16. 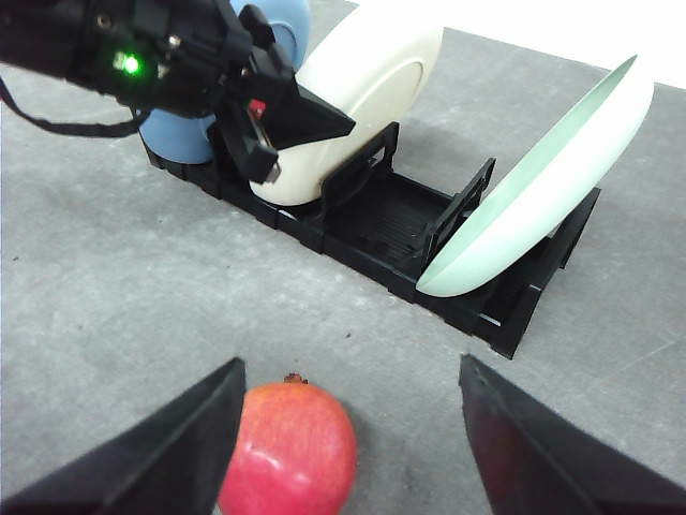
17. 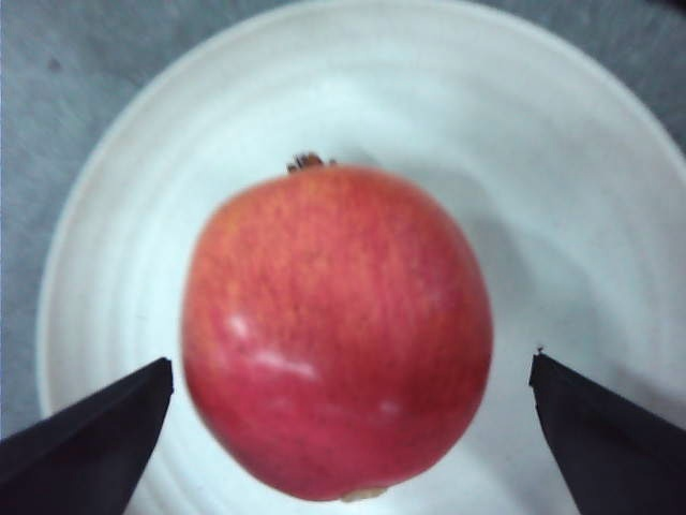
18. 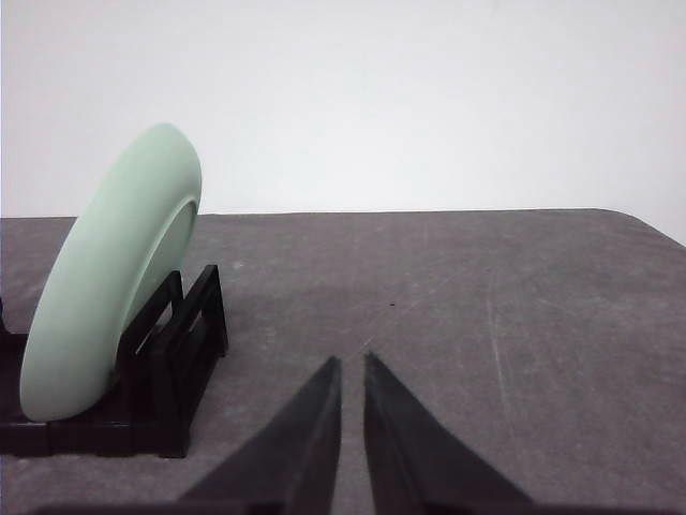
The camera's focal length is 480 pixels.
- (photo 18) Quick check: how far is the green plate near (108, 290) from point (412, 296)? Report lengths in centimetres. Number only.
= 31.4
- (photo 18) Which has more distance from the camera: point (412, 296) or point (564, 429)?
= point (412, 296)
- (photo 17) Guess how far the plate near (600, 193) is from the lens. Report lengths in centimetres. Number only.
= 15.2
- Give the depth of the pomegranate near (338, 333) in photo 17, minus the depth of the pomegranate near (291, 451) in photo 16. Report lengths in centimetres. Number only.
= -14.7
